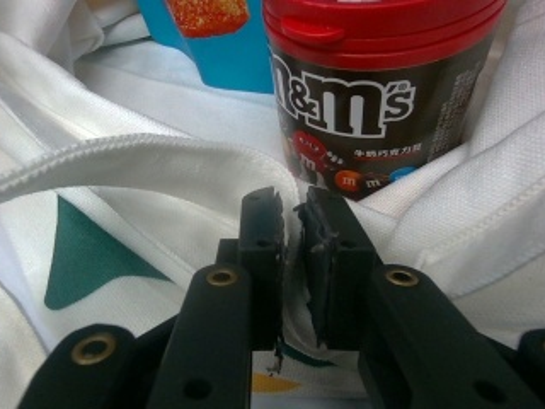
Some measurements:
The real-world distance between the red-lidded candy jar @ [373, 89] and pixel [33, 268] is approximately 131 mm.
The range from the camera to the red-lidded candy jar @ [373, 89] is 96 mm.
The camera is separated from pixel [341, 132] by 110 mm.
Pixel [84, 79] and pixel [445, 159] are 201 mm apart.
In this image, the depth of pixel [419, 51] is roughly 89 mm.
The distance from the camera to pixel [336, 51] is 90 mm.
